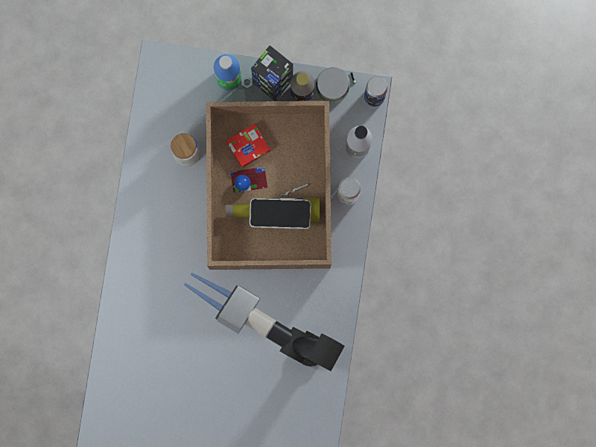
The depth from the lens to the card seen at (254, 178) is 4.24 metres.
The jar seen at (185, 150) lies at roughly 4.11 metres from the camera.
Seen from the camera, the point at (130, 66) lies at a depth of 5.18 metres.
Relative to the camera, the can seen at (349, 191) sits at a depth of 4.10 metres.
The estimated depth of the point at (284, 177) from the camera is 4.24 metres.
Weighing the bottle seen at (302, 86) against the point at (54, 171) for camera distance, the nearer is the bottle seen at (302, 86).
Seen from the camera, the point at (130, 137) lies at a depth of 4.25 metres.
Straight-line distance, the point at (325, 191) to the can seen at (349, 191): 0.06 metres.
